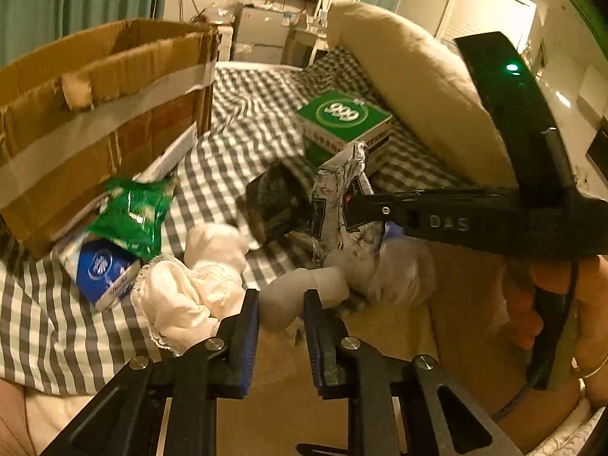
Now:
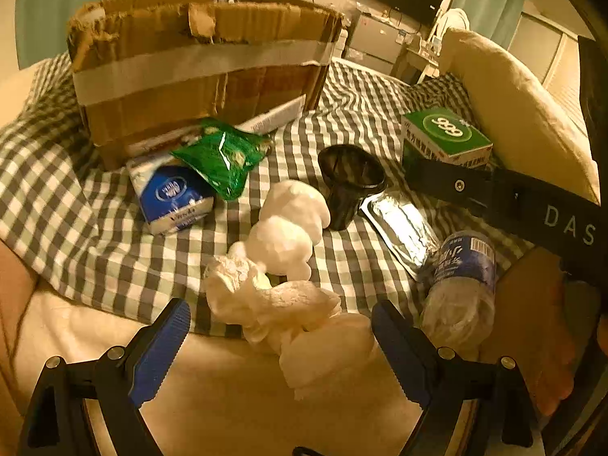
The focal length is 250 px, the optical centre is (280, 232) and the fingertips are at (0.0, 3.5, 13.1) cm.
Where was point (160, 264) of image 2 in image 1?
[118, 337]
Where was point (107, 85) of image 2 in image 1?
[10, 184]
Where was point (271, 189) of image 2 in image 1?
[188, 234]
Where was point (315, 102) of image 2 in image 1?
[208, 122]
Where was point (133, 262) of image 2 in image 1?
[95, 343]
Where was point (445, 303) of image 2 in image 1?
[385, 265]
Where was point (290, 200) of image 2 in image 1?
[208, 244]
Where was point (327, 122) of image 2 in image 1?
[224, 139]
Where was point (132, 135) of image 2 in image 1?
[48, 222]
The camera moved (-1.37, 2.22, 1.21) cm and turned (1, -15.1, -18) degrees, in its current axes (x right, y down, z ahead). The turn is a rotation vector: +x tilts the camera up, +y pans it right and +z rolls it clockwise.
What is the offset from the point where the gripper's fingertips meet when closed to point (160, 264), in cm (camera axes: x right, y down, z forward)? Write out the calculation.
Match in image 1: (118, 337)
Lens distortion: too large to triangulate
Estimated depth: about 15.4 cm
Right of the camera: about -8.1 cm
Down from the camera: about 2.1 cm
From the fingertips = (right, down, depth) - fingertips = (-8.1, 2.1, 15.4) - (0.0, 3.5, 13.1) = (-8.1, -1.4, 2.3) cm
Between the fingers? no
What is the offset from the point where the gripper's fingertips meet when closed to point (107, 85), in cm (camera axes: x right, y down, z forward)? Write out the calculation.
Match in image 1: (10, 184)
Lens distortion: large, but it mostly cancels out here
Without the rotation = (10, 184) rotated by (-1, 15.1, 18) degrees = (143, 141)
Shift in y = 141 - 85 = 56 px
Pixels from centre = 141 - 232 = -91 px
Depth = (focal length * move down - pixels from centre * move ahead) / shift = (250 * 2.22 - (-91) * 1.21) / 56 = (555 - (-110.11)) / 56 = 665.11 / 56 = 11.9 cm
Right of the camera: about -12.0 cm
Down from the camera: about -10.2 cm
From the fingertips = (right, down, depth) - fingertips = (-12.0, -10.2, 11.9) - (0.0, 3.5, 13.1) = (-12.0, -13.7, -1.2) cm
Between the fingers? no
